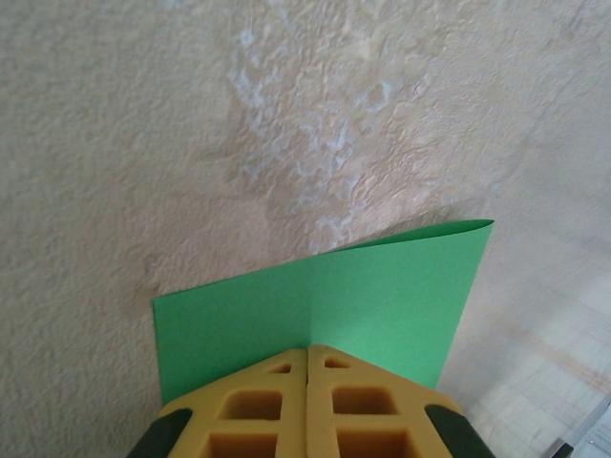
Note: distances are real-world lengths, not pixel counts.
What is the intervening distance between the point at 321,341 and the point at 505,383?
0.567ft

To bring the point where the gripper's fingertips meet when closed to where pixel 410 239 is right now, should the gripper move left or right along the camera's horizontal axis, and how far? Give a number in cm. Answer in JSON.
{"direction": "right", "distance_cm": 2.8}

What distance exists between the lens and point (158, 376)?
0.07m

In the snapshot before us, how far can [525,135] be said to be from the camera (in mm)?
116

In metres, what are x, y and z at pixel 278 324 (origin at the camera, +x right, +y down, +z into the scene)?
(-0.005, 0.022, 0.083)

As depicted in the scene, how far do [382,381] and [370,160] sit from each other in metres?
0.04

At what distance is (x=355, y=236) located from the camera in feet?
0.29

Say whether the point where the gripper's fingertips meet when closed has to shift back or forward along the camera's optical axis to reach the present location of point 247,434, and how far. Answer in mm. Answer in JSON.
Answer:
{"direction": "back", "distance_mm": 35}

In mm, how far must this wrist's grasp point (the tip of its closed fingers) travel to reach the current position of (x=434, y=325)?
52

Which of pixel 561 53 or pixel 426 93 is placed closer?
pixel 426 93

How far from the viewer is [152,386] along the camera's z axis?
2.75 inches

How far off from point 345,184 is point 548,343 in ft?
0.75

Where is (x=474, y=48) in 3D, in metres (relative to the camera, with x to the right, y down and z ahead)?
(0.041, -0.042, 0.086)

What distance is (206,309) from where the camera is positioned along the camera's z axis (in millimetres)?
70

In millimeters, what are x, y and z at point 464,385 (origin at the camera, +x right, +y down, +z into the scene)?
(76, 74, 172)

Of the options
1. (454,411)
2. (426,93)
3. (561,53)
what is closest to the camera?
(454,411)

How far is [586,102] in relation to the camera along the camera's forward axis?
5.21 inches

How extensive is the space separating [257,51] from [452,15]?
0.157ft

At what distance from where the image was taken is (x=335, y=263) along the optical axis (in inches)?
3.36

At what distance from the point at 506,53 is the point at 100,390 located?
11.7cm

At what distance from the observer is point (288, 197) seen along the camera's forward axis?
0.07m

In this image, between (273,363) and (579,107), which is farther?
(579,107)

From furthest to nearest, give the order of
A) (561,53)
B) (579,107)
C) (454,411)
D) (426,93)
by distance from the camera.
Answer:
(579,107) → (561,53) → (426,93) → (454,411)

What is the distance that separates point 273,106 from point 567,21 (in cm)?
9.8

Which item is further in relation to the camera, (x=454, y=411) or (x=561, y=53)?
(x=561, y=53)

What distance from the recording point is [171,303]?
2.58 inches

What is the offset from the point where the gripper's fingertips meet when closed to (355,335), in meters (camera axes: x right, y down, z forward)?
(0.014, -0.005, 0.006)
